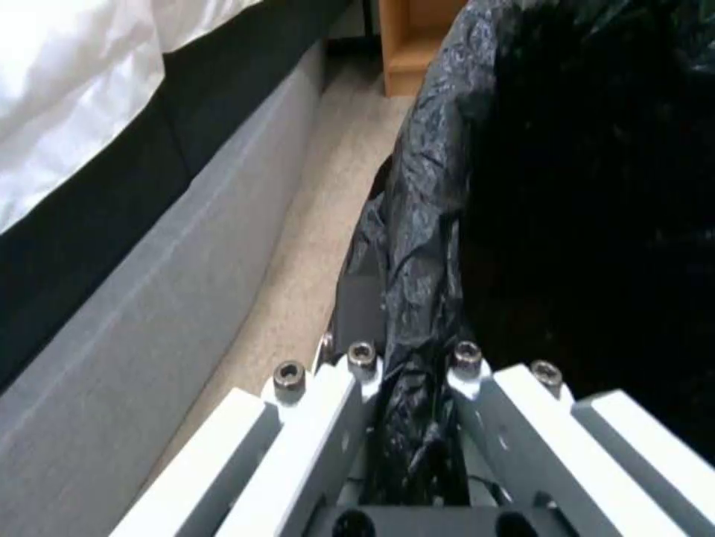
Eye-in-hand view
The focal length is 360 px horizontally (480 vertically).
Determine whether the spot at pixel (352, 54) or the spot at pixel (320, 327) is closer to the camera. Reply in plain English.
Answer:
Going with the spot at pixel (320, 327).
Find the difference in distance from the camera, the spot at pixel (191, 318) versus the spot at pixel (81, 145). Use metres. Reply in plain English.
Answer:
The spot at pixel (191, 318) is 0.169 m farther back.
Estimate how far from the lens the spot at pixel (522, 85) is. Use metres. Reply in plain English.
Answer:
The depth is 0.159 m.
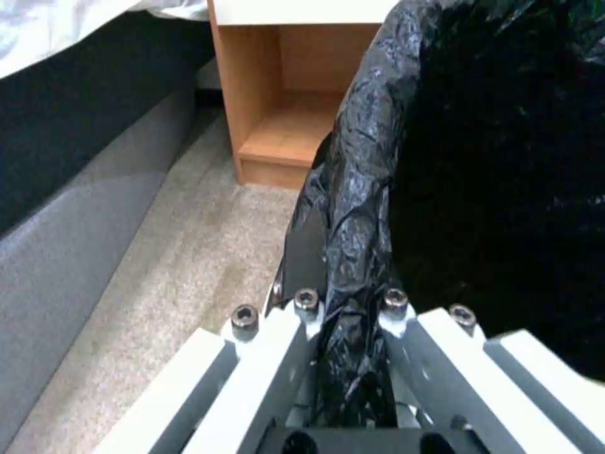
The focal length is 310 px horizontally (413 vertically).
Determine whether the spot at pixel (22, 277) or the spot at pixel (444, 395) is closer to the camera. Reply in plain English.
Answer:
Going with the spot at pixel (444, 395).
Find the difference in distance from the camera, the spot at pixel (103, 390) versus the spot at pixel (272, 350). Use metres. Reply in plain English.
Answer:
The spot at pixel (103, 390) is 0.376 m farther back.
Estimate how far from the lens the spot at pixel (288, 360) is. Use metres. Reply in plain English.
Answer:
The depth is 0.073 m.
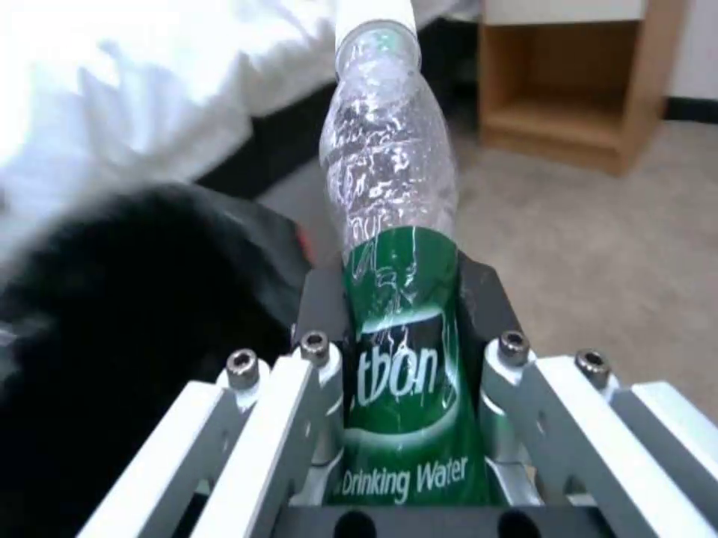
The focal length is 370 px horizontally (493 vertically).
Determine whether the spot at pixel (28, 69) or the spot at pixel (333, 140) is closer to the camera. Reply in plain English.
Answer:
Going with the spot at pixel (333, 140).
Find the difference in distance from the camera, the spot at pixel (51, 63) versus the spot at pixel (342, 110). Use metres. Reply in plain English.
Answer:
The spot at pixel (51, 63) is 0.349 m farther back.
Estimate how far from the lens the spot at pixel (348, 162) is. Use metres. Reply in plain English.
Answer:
The depth is 0.120 m.
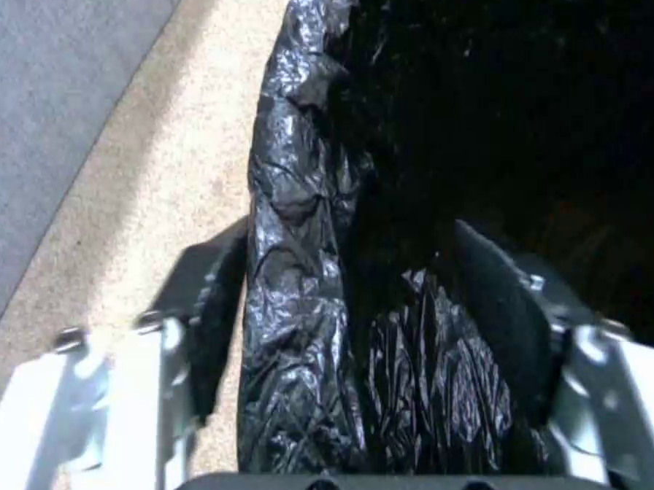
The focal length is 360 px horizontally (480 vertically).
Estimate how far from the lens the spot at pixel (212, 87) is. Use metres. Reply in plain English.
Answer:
The depth is 0.440 m.
